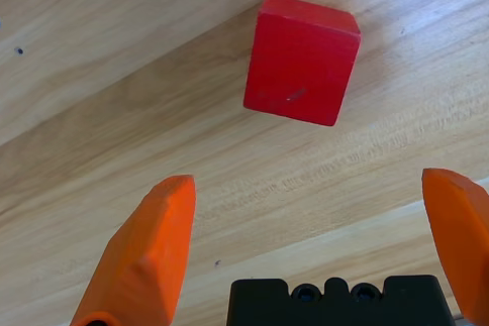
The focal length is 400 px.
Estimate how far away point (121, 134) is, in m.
0.223
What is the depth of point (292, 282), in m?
0.277
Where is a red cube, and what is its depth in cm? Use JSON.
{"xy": [301, 61], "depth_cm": 15.3}
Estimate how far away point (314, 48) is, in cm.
15.0
